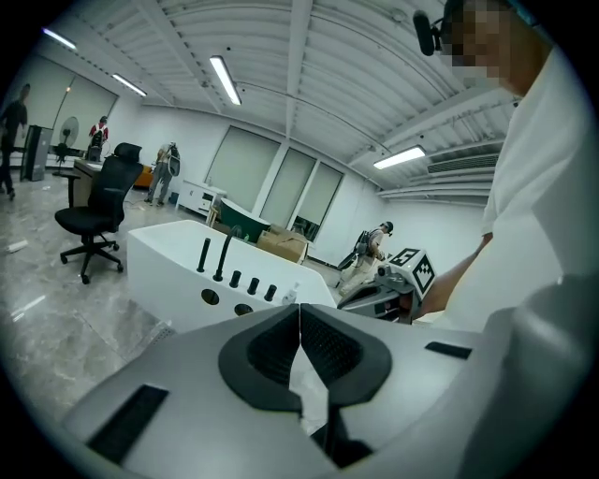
> Which of these two is further from the camera: the spot at (372, 117), the spot at (223, 200)?
The spot at (223, 200) is further.
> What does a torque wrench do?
It tightens a bolt or nut to a set torque.
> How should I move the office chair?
Roll it on its wheels.
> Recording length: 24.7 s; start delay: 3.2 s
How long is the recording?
The recording is 24.7 s long.
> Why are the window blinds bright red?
They aren't red; they're a pale grey-green.
> Given 10 ft, is the spot at (264, 248) nearer the camera than that?
Yes.
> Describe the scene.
A gripper with dark jaws is in the foreground of a large, bright room with a shiny floor and strip lights on the ceiling. A white tub-like basin with black fittings stands ahead, with a black office chair to its left. Several people are around the room, including one close by in a white top.
